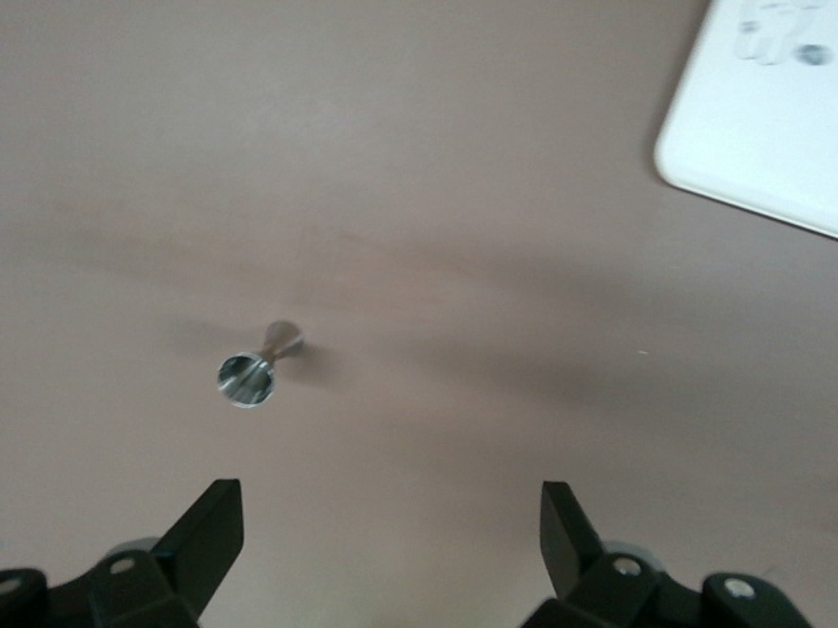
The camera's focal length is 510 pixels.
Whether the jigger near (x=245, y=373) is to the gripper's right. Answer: No.
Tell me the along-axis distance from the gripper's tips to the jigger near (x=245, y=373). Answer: 27.2 cm or so.
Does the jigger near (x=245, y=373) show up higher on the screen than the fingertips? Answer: Yes.
